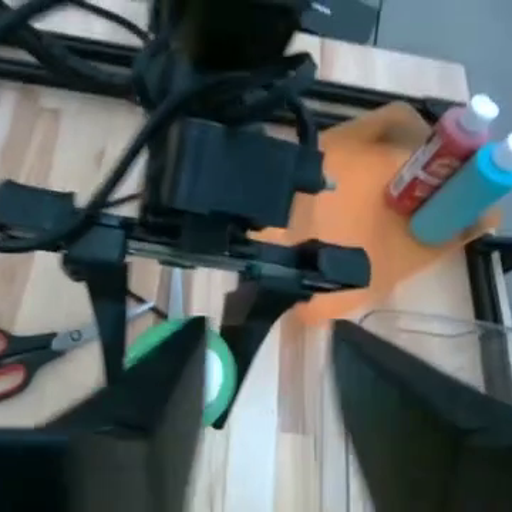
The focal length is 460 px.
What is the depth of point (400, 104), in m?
0.571
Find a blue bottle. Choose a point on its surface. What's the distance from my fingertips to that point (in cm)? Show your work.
Where the fingertips would meet: at (273, 336), depth: about 10.9 cm
Blue bottle: at (488, 178), depth: about 44.0 cm
Ahead = object depth - fingertip depth = 44.0 - 10.9 = 33.1 cm
Right of the fingertips: about 23.8 cm
Down from the fingertips: about -9.5 cm
Total distance = sqrt(ahead^2 + right^2 + down^2) = sqrt(33.1^2 + 23.8^2 + (-9.5)^2) = 41.9 cm
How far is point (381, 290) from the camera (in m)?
0.522
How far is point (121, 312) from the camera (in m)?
0.211
